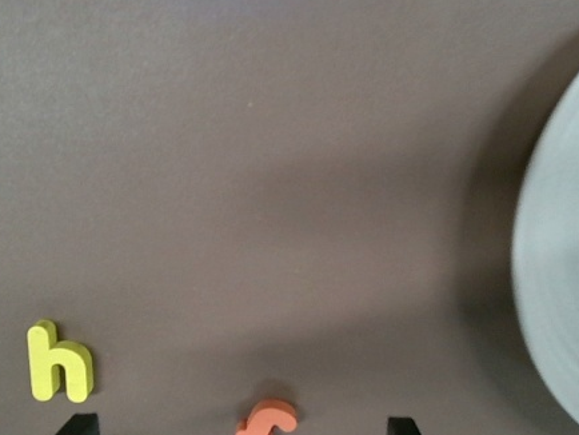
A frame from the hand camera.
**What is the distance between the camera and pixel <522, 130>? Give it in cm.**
19.7

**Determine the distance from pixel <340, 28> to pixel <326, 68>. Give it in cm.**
1.5

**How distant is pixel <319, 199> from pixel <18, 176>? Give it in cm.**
11.7

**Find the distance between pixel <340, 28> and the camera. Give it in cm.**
19.0

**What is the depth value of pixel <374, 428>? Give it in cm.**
22.0

